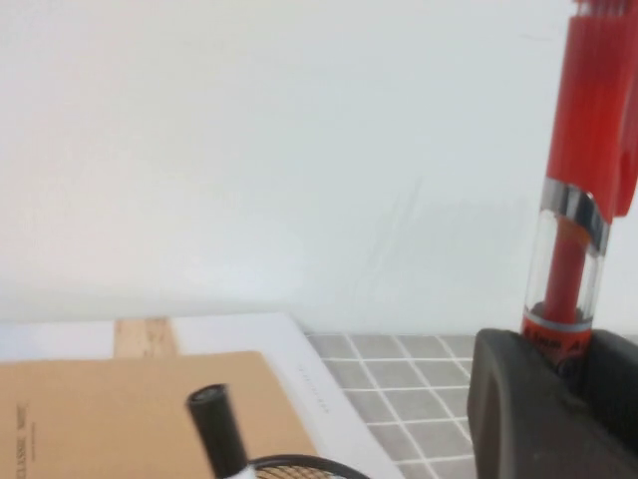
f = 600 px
1. Is the spot at pixel (86,447) or the spot at pixel (312,39) the nearer one?
A: the spot at pixel (312,39) B: the spot at pixel (86,447)
B: the spot at pixel (86,447)
2. Estimate the distance that separates the spot at pixel (442,100) and the spot at pixel (312,39).
A: 11.9 cm B: 1.6 cm C: 6.1 cm D: 3.2 cm
A: 11.9 cm
3. distance camera the spot at pixel (85,212)
A: 83.6 cm B: 157.1 cm C: 44.5 cm
C: 44.5 cm
4. Range to the spot at pixel (442,100)?
A: 105.5 cm B: 230.4 cm C: 503.3 cm D: 48.3 cm
D: 48.3 cm
5. Between the spot at pixel (329,422) and the spot at pixel (619,70), what's closest to the camera?
A: the spot at pixel (329,422) B: the spot at pixel (619,70)
B: the spot at pixel (619,70)
6. Please compute the straight-line distance between the spot at pixel (619,70) and the spot at pixel (329,422).
A: 77.4 cm B: 36.4 cm
B: 36.4 cm
7. The spot at pixel (218,298) closer than 30 cm to the lens?
A: No B: Yes
A: No
